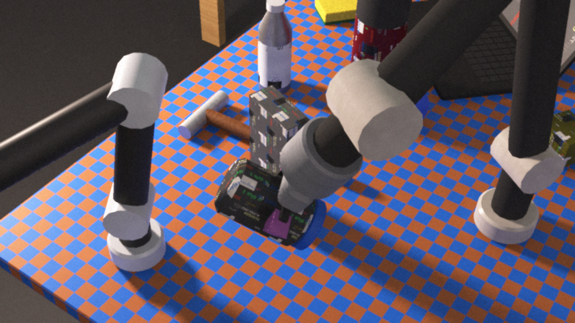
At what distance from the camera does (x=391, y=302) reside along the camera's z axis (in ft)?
3.10

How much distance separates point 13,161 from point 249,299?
363 mm

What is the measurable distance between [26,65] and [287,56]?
1.80 m

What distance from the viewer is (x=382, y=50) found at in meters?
1.16

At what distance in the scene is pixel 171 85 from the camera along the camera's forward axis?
2.63 m

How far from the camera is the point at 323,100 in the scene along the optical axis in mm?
1248

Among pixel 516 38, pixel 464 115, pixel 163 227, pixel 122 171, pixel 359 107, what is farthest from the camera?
pixel 516 38

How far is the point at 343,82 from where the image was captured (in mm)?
662

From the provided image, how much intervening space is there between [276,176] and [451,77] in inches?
23.23

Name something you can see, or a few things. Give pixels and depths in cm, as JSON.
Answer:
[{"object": "sponge", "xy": [336, 11], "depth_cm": 140.9}, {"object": "jar", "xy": [260, 200], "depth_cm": 78.8}, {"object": "bottle", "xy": [274, 48], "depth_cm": 118.3}]

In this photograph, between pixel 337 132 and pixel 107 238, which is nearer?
pixel 337 132

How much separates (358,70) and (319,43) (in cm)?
72.9

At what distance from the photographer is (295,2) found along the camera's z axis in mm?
1480

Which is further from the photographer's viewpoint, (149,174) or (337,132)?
(149,174)

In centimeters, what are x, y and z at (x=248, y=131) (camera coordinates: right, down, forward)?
(-6.4, -4.9, 114.9)

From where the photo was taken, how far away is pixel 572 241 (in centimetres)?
102.8

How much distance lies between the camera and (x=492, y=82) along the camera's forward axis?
50.31 inches

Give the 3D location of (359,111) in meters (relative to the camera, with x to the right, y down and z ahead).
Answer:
(0.064, -0.045, 0.637)
